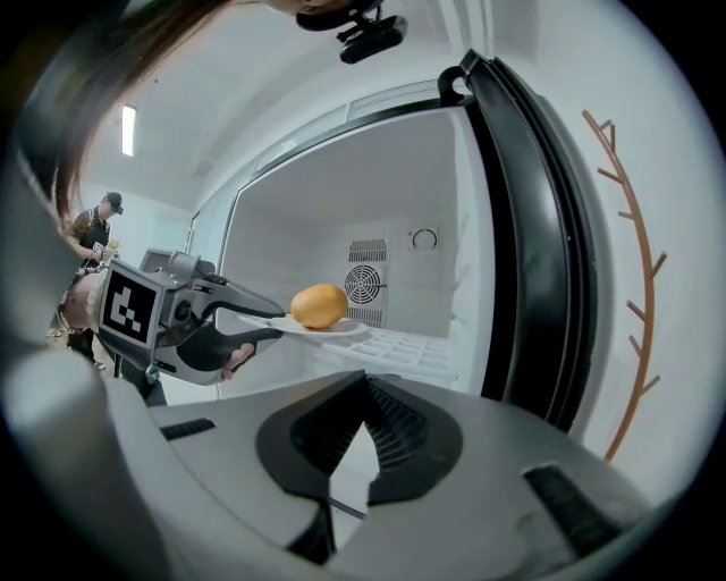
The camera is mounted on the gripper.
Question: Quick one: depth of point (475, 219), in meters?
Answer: 0.096 meters

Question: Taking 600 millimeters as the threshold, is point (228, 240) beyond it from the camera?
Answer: No

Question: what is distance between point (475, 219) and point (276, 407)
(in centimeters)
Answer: 15.1 centimeters

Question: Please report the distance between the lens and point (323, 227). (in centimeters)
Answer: 39.7 centimeters

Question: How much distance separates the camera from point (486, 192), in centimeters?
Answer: 8.9 centimeters

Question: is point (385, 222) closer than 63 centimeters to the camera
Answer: Yes

